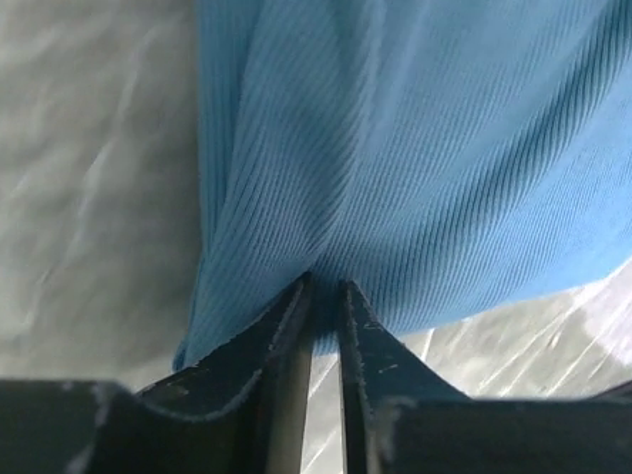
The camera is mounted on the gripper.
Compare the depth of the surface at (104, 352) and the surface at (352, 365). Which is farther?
the surface at (104, 352)
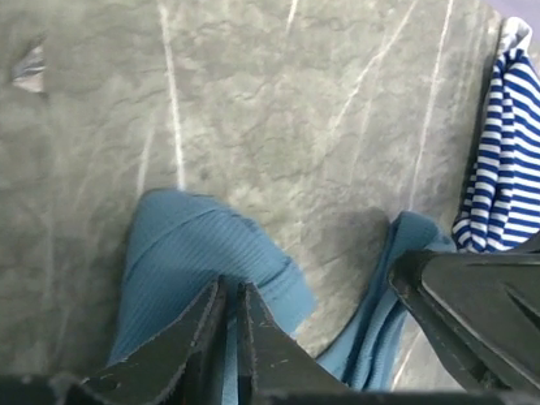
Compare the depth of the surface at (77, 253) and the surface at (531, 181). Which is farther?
the surface at (531, 181)
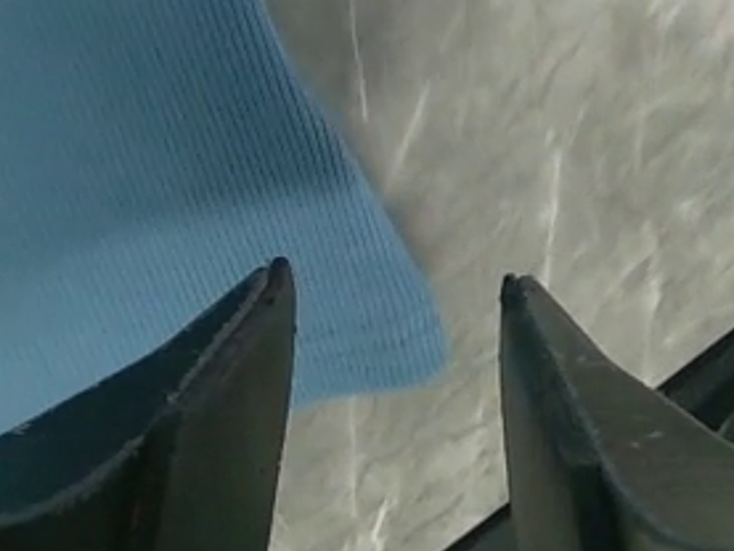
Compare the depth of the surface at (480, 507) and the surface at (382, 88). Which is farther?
the surface at (480, 507)
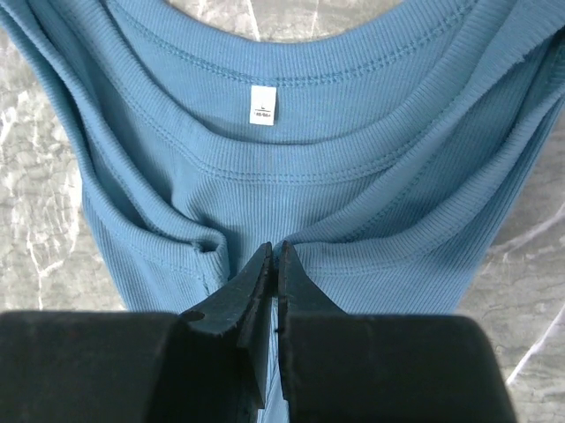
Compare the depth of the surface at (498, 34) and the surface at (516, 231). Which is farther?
the surface at (516, 231)
